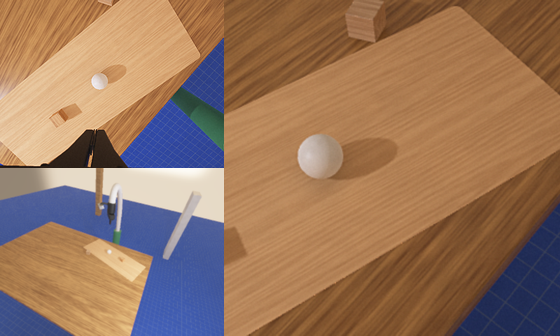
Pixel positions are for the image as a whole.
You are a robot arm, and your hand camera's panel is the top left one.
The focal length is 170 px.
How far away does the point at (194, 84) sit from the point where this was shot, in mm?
1274 millimeters.
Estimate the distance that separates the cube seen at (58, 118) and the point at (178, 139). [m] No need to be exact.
1.26 meters.
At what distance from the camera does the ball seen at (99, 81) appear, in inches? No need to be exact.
15 inches.
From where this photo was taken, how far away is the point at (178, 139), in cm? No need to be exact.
138 centimeters.
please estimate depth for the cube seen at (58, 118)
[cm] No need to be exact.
42 centimeters.
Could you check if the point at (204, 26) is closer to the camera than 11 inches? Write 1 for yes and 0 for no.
0
